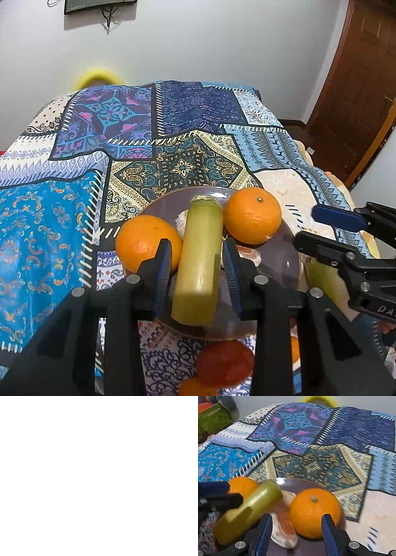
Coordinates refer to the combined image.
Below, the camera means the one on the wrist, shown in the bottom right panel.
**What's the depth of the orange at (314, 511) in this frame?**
161mm

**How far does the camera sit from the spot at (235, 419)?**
1478mm

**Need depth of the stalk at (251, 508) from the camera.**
171mm

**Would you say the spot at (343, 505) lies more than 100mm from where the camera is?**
Yes

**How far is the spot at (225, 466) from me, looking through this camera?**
322mm

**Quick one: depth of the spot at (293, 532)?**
181mm

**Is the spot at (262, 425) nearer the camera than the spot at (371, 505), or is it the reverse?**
The spot at (371, 505)

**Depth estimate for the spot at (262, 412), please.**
466mm

